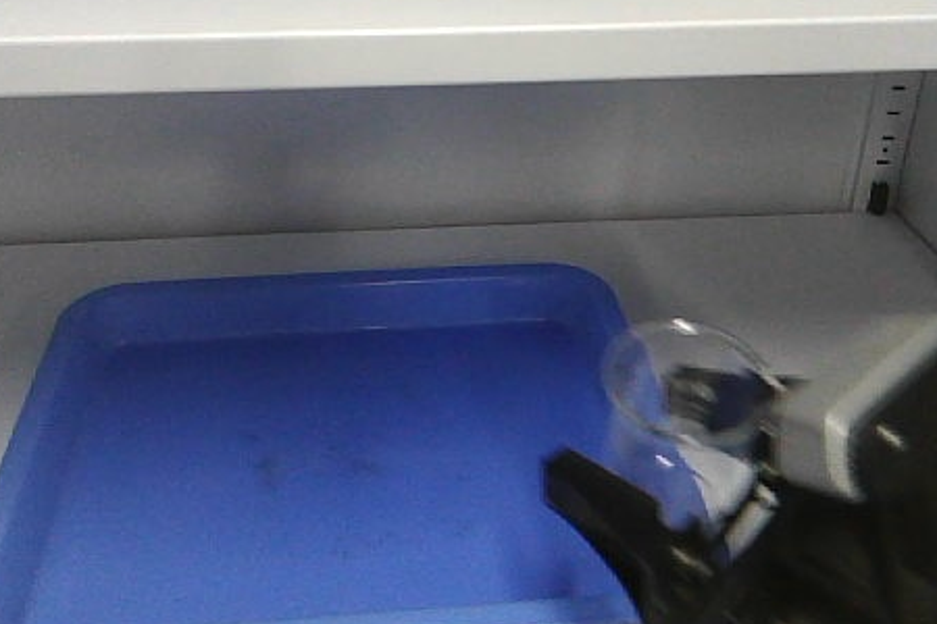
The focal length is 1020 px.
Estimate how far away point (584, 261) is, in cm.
71.9
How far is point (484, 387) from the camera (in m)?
0.590
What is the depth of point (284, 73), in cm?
32.2
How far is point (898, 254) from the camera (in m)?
0.730
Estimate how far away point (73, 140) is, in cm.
72.2
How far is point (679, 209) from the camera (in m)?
0.778
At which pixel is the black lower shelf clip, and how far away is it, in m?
(879, 190), 0.781 m
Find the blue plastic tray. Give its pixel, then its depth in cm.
(350, 462), 53.8 cm
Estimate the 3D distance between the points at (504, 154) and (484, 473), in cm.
28.2
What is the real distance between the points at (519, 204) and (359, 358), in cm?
20.9
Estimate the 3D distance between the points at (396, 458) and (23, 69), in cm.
30.9
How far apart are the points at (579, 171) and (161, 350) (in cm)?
32.7
